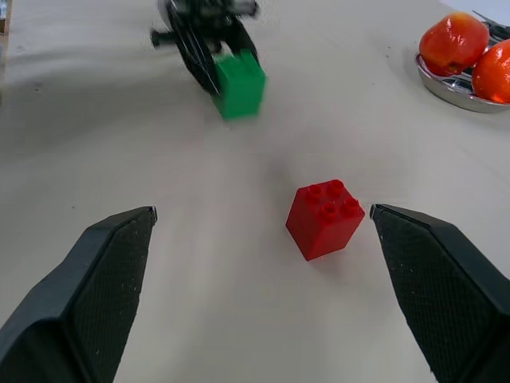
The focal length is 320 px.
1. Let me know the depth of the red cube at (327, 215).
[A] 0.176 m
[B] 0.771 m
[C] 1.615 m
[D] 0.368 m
A
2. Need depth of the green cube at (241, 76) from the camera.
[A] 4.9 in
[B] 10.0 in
B
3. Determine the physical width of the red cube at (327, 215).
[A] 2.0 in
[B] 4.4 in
A
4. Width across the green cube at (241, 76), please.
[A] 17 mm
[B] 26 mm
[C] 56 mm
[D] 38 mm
D
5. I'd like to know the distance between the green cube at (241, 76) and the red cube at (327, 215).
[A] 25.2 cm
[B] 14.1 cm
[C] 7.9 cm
B
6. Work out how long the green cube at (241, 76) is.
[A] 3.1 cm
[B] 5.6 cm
B
